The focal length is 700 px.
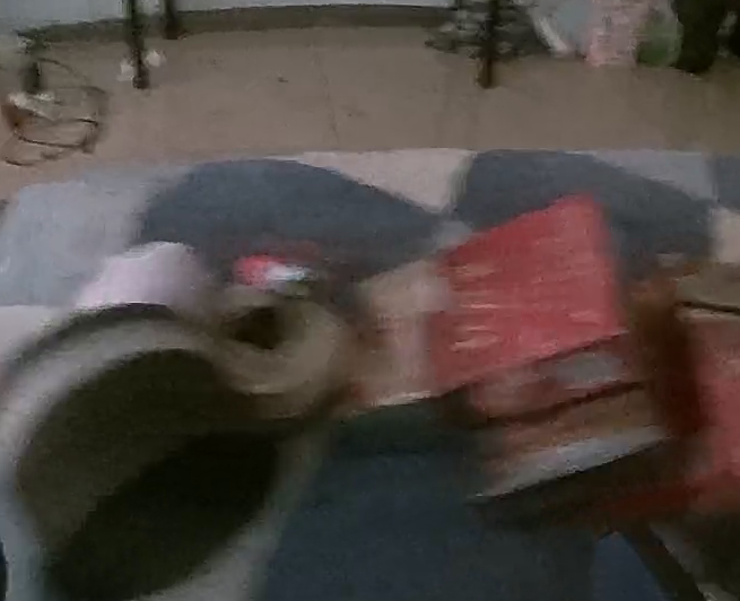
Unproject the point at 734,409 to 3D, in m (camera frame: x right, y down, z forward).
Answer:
(0.103, 0.029, 0.174)

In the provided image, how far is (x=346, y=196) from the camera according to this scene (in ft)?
1.029

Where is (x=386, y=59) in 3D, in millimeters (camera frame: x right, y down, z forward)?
(53, -628, 1739)

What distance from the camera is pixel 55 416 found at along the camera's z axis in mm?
136

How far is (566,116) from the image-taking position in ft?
5.128

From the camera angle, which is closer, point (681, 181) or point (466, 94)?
point (681, 181)

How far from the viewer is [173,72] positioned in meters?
1.619

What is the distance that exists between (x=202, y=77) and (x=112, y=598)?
159.8 centimetres

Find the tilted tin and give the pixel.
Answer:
(145, 470)

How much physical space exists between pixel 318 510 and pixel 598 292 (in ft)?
0.329

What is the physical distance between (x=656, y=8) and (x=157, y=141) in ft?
4.791

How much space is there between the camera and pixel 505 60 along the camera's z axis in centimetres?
179.6

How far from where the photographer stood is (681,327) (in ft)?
0.646

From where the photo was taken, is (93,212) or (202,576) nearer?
(202,576)

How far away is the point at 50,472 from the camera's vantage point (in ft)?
0.435

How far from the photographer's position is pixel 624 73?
1824mm

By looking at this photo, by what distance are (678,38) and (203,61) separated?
1384 mm
